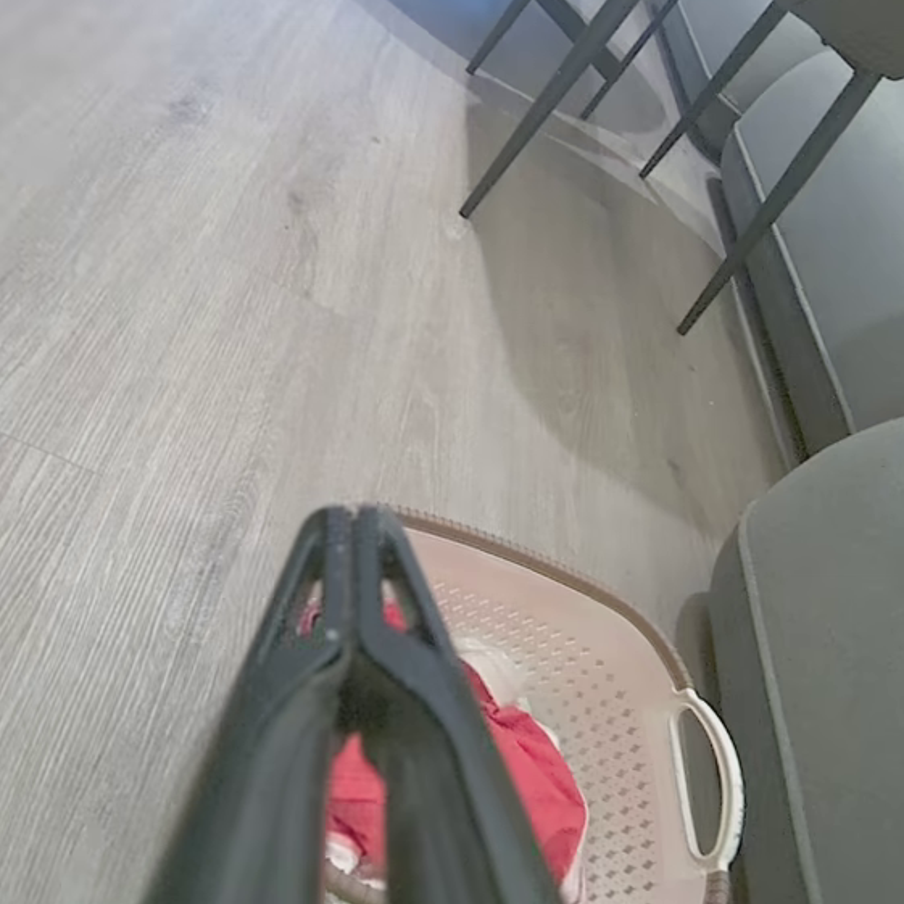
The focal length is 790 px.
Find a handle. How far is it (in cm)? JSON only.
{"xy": [717, 856], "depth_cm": 45.0}
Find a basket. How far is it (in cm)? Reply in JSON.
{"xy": [595, 659], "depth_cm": 56.9}
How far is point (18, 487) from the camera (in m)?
0.566
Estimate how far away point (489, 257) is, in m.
1.058
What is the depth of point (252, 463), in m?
0.673
